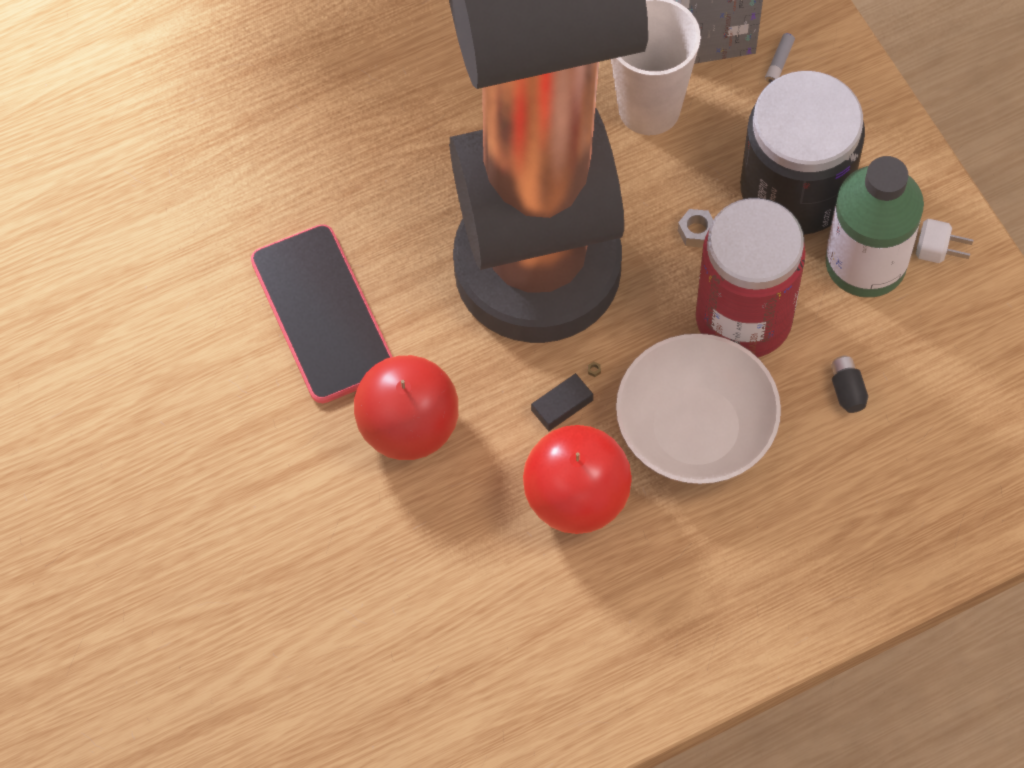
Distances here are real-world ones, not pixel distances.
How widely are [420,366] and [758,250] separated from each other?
25.9cm

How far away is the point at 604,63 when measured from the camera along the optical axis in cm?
194.8

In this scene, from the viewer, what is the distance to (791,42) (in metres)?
1.94

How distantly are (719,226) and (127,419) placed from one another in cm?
46.9

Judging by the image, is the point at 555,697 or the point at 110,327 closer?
the point at 555,697

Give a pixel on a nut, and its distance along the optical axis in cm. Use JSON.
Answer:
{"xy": [692, 219], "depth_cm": 187.8}

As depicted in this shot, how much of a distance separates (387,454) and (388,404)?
0.04 meters

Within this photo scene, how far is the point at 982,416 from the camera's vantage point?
181.1 cm

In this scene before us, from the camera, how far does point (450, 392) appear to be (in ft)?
5.80

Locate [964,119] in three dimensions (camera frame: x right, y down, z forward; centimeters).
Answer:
(54.3, -31.8, 290.2)

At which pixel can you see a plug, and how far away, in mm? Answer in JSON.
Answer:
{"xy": [849, 385], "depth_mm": 1799}

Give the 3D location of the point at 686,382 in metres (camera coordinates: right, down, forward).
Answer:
(0.131, -0.001, 1.820)

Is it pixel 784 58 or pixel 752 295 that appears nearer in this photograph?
pixel 752 295

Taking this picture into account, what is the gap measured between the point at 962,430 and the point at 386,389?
432 millimetres

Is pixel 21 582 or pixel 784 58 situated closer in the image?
pixel 21 582

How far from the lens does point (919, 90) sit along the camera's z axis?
292.0 cm

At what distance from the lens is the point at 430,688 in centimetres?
173.0

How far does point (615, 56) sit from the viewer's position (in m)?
1.48

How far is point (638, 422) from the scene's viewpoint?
179.9cm
